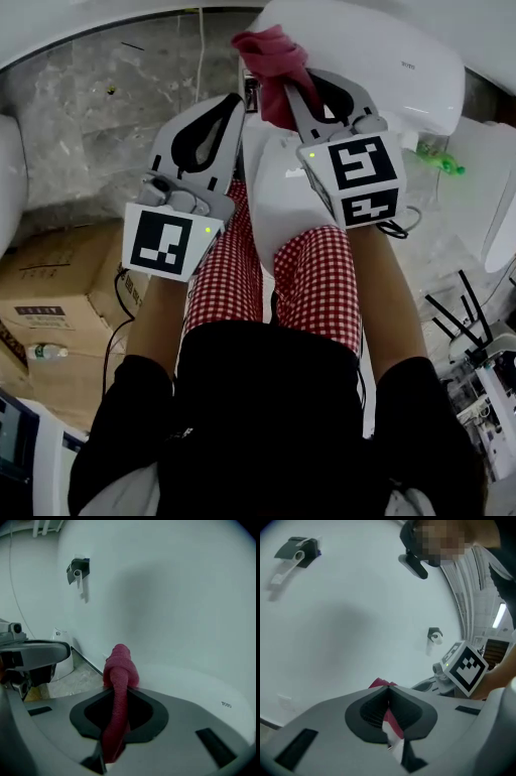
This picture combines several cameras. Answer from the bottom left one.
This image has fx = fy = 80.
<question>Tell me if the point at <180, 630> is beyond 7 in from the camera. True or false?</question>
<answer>true</answer>
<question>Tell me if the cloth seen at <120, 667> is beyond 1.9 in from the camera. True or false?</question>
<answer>true</answer>
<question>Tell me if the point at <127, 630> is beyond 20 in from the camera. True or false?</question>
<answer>false</answer>
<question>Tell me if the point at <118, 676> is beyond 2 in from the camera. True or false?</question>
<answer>true</answer>
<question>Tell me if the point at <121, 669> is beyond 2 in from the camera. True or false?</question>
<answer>true</answer>
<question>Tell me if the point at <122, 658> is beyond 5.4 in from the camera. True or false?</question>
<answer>false</answer>
